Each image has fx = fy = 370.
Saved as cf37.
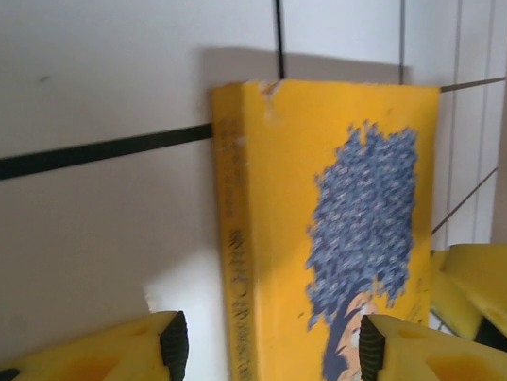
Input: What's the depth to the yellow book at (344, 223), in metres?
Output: Roughly 0.134 m.
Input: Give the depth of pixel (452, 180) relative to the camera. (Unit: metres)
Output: Roughly 0.288 m.
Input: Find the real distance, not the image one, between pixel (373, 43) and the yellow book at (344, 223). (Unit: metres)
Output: Roughly 0.085 m.
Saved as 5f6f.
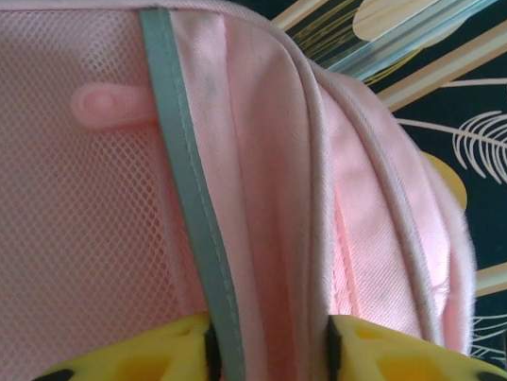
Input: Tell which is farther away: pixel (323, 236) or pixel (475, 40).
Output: Pixel (475, 40).
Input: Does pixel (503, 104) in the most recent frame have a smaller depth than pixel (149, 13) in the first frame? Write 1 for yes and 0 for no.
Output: 0
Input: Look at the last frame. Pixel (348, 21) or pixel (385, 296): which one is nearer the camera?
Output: Pixel (385, 296).
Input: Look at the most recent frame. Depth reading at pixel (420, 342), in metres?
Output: Roughly 0.074 m.
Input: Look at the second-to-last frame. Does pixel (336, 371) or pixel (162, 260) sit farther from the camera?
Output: Pixel (336, 371).
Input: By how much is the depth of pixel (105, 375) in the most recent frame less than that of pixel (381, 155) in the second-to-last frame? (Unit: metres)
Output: 0.085 m.
